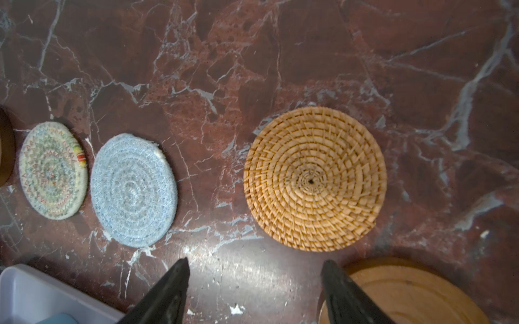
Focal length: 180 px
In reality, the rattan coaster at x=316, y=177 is 10.5cm wide.
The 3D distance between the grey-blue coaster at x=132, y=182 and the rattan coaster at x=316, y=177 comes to 17.6cm.
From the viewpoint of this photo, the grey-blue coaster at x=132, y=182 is 18.5cm away.
